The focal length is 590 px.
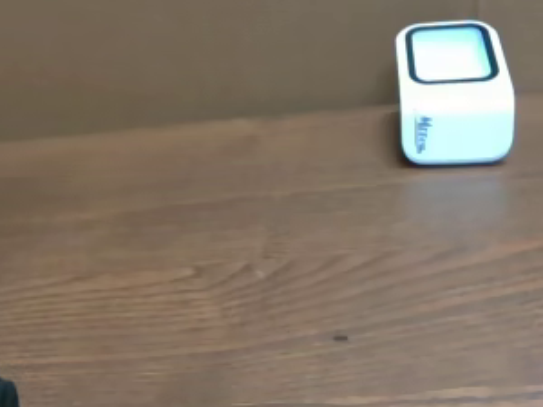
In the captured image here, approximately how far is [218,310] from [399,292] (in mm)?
113

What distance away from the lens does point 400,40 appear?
0.516 metres

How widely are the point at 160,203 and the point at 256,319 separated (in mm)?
172

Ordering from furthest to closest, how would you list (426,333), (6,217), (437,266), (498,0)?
(498,0), (6,217), (437,266), (426,333)

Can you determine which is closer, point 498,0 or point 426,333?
point 426,333

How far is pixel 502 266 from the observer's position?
368mm

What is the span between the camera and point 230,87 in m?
0.635

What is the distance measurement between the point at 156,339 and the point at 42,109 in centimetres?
41.5

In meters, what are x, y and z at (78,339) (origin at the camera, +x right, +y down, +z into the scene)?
(-0.116, 0.082, 0.361)

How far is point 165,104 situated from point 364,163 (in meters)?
0.256

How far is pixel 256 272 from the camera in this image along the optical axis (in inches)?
15.56

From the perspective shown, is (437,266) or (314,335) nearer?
(314,335)

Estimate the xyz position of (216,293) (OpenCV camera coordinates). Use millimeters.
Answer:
(-35, 58, 382)

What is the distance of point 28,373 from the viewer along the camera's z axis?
0.340 metres

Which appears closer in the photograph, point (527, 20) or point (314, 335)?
point (314, 335)

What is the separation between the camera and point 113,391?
0.321m

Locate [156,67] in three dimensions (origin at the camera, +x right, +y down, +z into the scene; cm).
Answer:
(-12.2, -14.5, 63.1)

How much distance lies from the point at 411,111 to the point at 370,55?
15.6 centimetres

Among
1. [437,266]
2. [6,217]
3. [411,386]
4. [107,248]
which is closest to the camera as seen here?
[411,386]

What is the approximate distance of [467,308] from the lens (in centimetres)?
34.2

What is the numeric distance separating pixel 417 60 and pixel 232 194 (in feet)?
0.635

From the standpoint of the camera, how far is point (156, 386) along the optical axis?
1.050 ft

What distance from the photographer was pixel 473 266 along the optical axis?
1.225 ft
